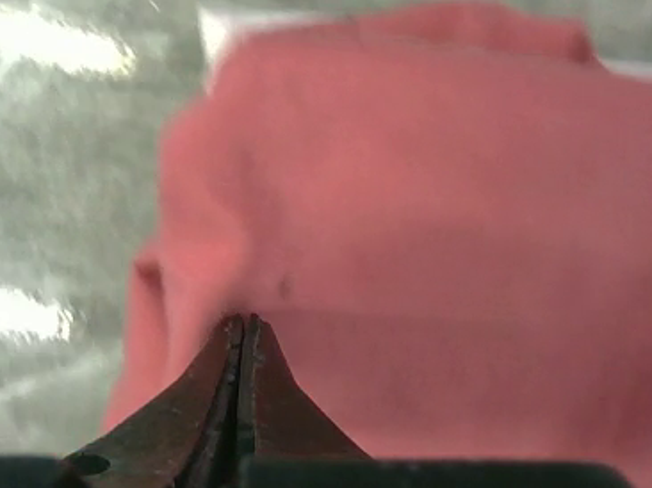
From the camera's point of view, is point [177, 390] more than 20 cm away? no
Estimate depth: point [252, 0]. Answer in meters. 0.194 m
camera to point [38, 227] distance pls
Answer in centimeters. 20.5 cm
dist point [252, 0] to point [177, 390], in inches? 5.1 in
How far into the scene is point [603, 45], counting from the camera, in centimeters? 20.1 cm
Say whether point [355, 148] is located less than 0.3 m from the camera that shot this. yes
